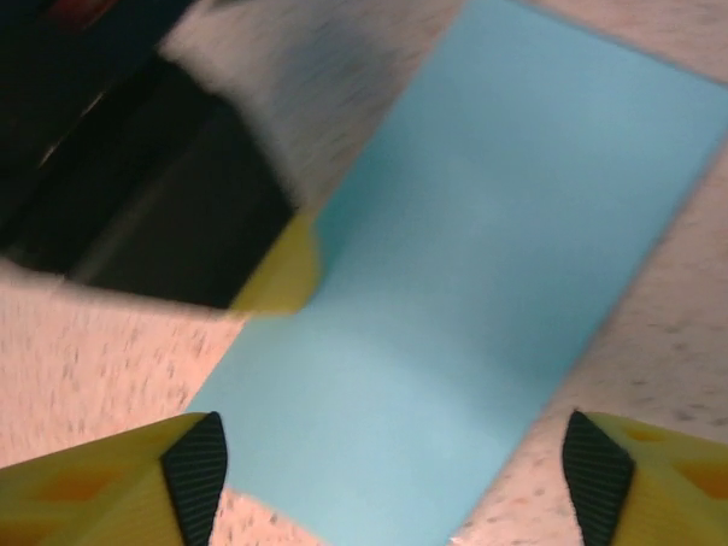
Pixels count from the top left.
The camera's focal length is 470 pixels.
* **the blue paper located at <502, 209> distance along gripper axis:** 4 inches
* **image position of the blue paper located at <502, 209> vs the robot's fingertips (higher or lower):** higher
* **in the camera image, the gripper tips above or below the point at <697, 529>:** above
